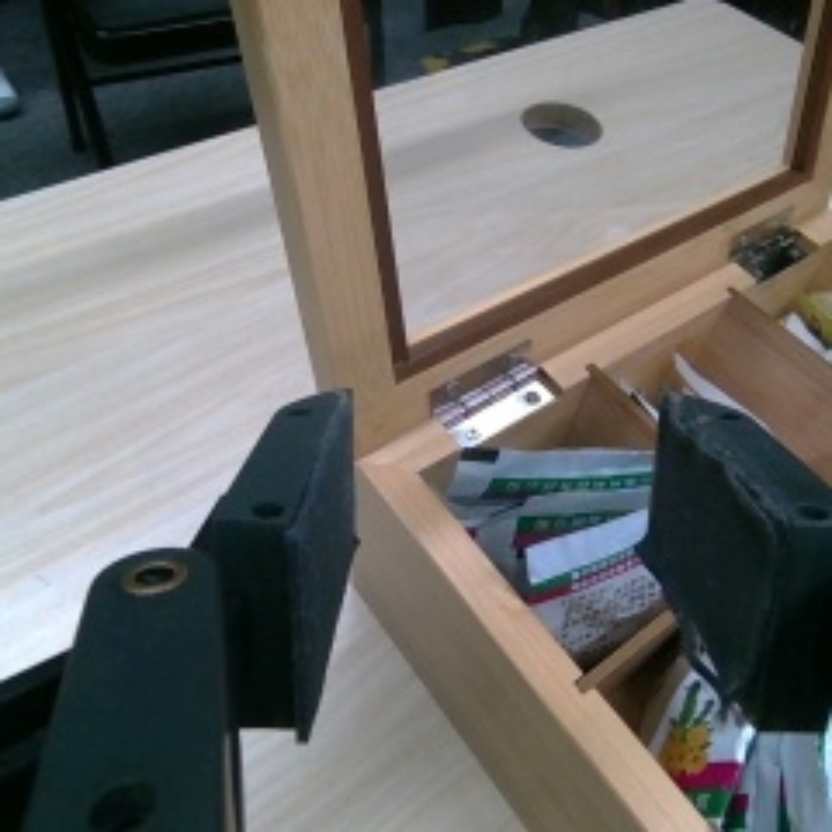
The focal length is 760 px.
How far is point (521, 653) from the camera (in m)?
0.175
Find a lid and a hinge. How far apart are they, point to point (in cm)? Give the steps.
Lid: pixel (570, 168), depth: about 22.3 cm
Hinge: pixel (500, 390), depth: about 22.3 cm
Gap in the image plane: about 6.9 cm
Depth gap = 22.3 - 22.3 = 0.0 cm
Distance = sqrt(gap in the image plane^2 + depth gap^2) = sqrt(6.9^2 + 0.0^2) = 6.9 cm
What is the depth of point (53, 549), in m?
0.256
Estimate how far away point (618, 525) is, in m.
0.183
